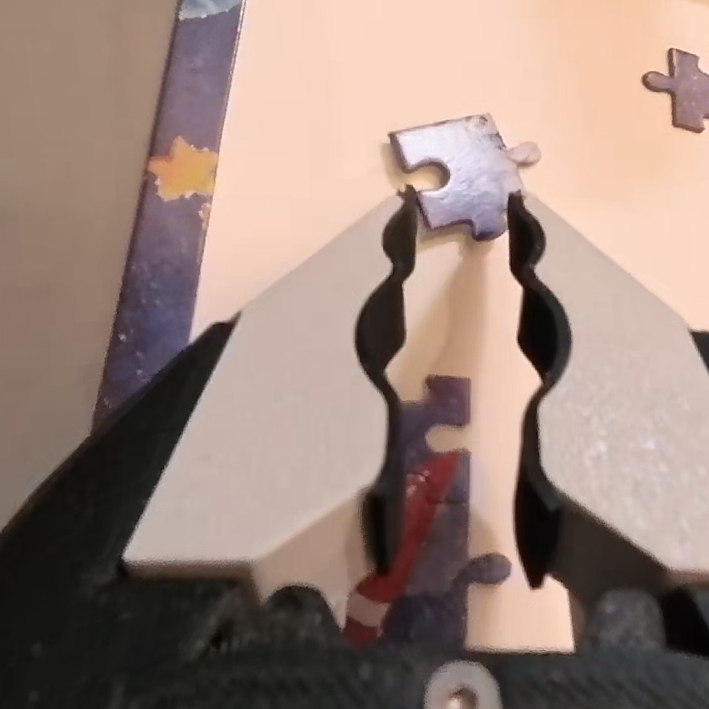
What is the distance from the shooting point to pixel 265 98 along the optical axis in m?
0.153

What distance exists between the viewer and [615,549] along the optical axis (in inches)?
2.62

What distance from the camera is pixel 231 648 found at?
0.069 m

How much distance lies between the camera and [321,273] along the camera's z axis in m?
0.106

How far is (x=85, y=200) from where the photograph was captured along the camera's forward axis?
144mm

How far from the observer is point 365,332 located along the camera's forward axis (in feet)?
0.318

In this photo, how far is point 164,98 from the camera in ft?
0.490

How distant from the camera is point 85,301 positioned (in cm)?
14.2
